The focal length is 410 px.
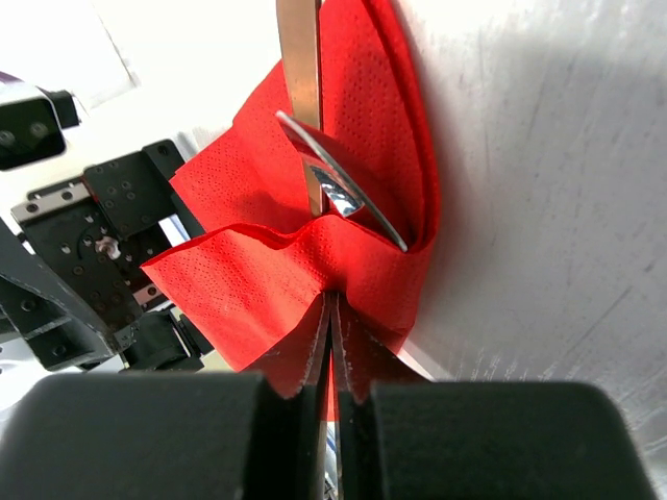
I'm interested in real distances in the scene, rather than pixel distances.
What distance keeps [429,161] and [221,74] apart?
4.33 inches

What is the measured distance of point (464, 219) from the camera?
3.15 inches

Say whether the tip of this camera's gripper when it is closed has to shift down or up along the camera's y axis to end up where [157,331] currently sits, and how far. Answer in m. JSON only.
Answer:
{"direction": "down", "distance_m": 0.071}

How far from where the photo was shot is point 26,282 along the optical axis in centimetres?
20.8

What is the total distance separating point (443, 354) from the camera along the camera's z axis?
0.387ft

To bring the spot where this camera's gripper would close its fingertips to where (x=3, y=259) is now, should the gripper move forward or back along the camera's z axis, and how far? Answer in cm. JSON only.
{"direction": "forward", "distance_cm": 6.1}

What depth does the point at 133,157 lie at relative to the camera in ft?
0.922

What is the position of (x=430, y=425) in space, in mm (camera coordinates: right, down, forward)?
(7, 13, 31)

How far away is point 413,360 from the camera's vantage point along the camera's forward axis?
13.9 centimetres

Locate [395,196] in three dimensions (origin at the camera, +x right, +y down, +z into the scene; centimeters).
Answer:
(1.4, -1.3, 9.1)

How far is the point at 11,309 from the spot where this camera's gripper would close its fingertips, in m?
0.192

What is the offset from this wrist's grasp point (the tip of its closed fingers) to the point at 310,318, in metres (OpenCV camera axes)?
(-0.006, 0.000, -0.034)

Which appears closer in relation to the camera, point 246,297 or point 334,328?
point 334,328

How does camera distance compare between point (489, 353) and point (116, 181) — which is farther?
point (116, 181)

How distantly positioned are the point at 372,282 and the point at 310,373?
3.3cm

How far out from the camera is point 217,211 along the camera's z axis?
161 millimetres

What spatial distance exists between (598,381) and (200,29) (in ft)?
0.526

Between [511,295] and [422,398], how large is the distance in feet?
0.183

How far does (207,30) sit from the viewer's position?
141mm

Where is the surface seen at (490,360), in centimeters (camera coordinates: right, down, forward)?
(3.8, 2.6, 9.9)

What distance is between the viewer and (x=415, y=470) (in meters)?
0.029

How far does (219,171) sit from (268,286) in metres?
0.046

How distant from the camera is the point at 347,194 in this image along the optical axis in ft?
0.324

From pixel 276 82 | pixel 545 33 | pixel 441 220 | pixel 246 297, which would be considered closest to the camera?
pixel 545 33

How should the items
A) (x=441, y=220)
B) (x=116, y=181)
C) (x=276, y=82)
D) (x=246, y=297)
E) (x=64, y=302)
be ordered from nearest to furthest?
(x=441, y=220), (x=276, y=82), (x=246, y=297), (x=64, y=302), (x=116, y=181)

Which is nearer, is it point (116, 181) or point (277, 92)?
point (277, 92)

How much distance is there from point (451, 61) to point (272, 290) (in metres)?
0.098
